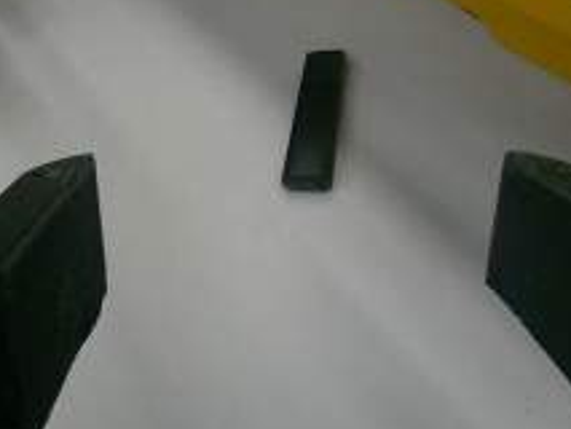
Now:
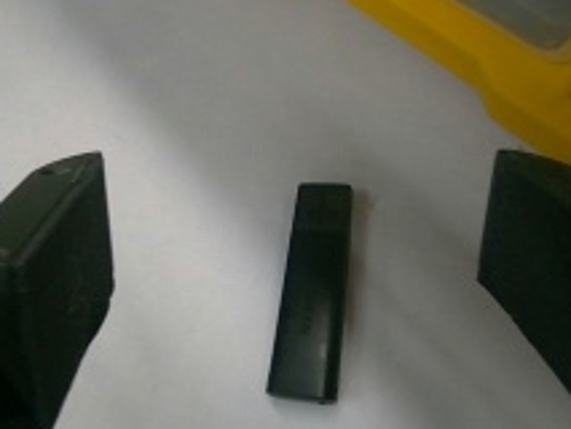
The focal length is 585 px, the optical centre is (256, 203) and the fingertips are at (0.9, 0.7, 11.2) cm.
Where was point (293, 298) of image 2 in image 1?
[300, 122]
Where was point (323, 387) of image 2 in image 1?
[321, 171]
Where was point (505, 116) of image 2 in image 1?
out of view
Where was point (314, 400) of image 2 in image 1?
[315, 184]
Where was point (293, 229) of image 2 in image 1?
[302, 83]
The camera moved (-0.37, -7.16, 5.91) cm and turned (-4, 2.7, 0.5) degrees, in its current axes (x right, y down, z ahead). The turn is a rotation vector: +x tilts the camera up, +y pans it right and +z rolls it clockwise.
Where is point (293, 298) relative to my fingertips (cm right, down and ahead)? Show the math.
In image 1: (300, 122)
Lens distortion: small
With the camera's turn undone = (300, 122) rotated by (4, -2.7, -0.5) degrees = (272, 80)
Shift in y = 80 - 298 = -218 px
Pixels from centre = 80 - 203 = -123 px
Depth = (focal length * move down - pixels from centre * move ahead) / shift = (585 * (-7.16) - (-123) * 5.91) / (-218) = (-4188.6 - (-726.93)) / (-218) = -3461.67 / (-218) = 15.9 cm
Right of the camera = (x - centre x) * depth / focal length = (293 - 256) * 15.9 / 585 = 1.0 cm
Down from the camera = (y - centre y) * depth / focal length = (298 - 203) * 15.9 / 585 = 2.6 cm
Offset = (right, down, depth) - fingertips = (1.0, 2.6, 15.9) - (0.9, 0.7, 11.2) = (0.1, 1.9, 4.7) cm
Is that point where the fingertips would close? no
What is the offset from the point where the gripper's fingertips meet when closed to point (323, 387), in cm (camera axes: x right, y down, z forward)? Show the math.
In image 1: (321, 171)
Lens distortion: small
With the camera's turn undone = (321, 171) rotated by (4, -2.7, -0.5) degrees = (293, 130)
Shift in y = 130 - 387 = -257 px
Pixels from centre = 130 - 203 = -73 px
Depth = (focal length * move down - pixels from centre * move ahead) / shift = (585 * (-7.16) - (-73) * 5.91) / (-257) = (-4188.6 - (-431.43)) / (-257) = -3757.17 / (-257) = 14.6 cm
Right of the camera = (x - centre x) * depth / focal length = (323 - 256) * 14.6 / 585 = 1.7 cm
Down from the camera = (y - centre y) * depth / focal length = (387 - 203) * 14.6 / 585 = 4.6 cm
Offset = (right, down, depth) - fingertips = (1.7, 4.6, 14.6) - (0.9, 0.7, 11.2) = (0.8, 3.9, 3.4) cm
Is that point where the fingertips would close? no
